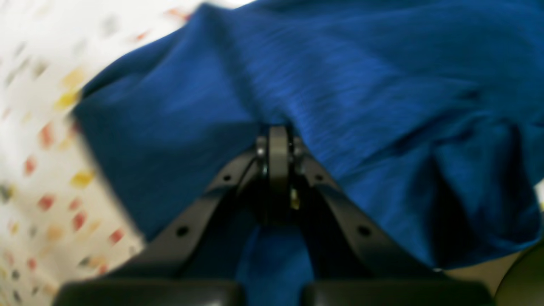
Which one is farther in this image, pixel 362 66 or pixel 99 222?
pixel 99 222

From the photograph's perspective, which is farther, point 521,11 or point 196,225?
point 521,11

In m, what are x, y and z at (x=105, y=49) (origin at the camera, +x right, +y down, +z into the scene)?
(-0.103, -0.064, 0.138)

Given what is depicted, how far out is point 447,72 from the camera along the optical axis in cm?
13.3

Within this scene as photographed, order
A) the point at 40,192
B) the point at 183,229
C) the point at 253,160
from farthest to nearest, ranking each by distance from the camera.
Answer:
the point at 40,192 > the point at 253,160 > the point at 183,229

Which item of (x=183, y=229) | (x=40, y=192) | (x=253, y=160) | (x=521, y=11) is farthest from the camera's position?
(x=40, y=192)

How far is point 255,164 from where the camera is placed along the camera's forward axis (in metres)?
0.096

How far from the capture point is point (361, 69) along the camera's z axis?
13.3 centimetres

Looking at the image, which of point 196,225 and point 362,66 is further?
point 362,66

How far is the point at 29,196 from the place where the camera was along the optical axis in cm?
15.4

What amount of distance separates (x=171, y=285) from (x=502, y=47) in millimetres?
194

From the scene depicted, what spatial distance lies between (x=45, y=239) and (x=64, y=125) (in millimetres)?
85

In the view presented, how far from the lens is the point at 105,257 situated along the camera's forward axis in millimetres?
166

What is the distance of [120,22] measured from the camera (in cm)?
13.5

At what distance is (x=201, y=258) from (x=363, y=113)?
0.110m

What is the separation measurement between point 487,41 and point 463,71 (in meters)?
0.023

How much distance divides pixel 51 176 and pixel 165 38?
11.9 centimetres

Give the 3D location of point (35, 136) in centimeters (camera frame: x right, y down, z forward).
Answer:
(-15.4, -1.2, 14.5)

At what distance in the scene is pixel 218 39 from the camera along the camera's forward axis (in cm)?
13.1

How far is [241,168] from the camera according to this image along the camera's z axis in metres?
0.091

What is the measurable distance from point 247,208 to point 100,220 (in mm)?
132

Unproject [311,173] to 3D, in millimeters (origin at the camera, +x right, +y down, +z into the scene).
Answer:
(13, 7, 88)

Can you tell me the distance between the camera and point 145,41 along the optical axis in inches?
5.42
